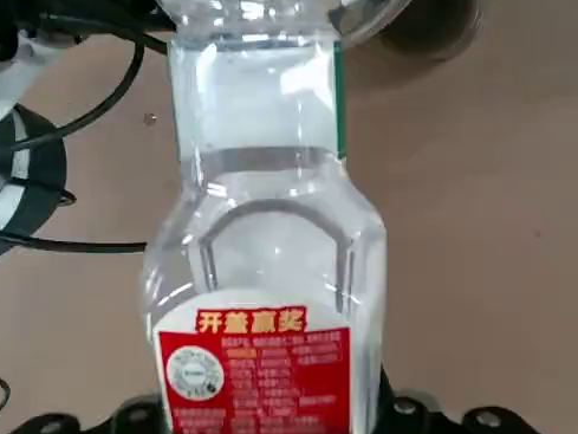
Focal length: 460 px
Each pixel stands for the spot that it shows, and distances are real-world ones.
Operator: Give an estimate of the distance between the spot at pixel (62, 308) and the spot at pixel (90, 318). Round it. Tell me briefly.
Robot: It comes to 7 centimetres.
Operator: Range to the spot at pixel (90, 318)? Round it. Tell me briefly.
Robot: Somewhere near 80 centimetres.
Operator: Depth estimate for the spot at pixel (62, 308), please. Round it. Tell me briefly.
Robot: It's roughly 83 centimetres from the lens.
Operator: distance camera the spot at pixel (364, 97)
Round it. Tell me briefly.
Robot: Estimated at 51 centimetres.
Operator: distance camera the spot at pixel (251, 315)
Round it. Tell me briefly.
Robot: It's roughly 9 centimetres from the lens.
